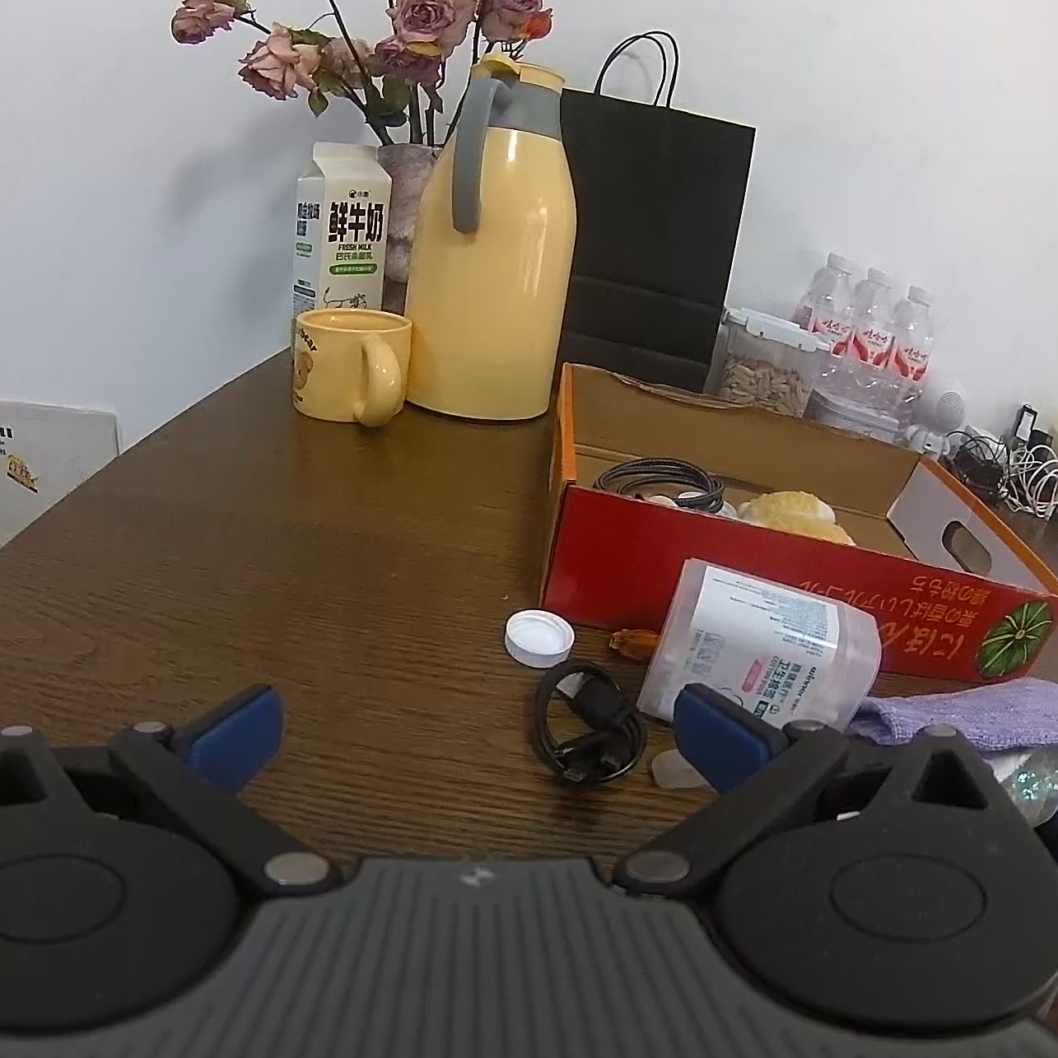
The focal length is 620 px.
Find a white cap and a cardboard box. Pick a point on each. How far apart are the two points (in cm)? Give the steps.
White cap: pixel (540, 640), depth ≈ 26.8 cm
Cardboard box: pixel (961, 598), depth ≈ 24.9 cm
Gap in the image plane ≈ 22.6 cm
Depth gap = 26.8 − 24.9 = 1.9 cm
Distance = √(gap in the image plane² + depth gap²) = √(22.6² + 1.9²) = 22.7 cm
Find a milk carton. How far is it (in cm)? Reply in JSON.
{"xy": [343, 193], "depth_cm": 50.5}
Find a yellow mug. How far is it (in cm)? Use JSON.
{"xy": [348, 353], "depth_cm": 44.7}
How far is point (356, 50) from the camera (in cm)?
47.7
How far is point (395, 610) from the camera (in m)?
0.285
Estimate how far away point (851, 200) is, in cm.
58.3
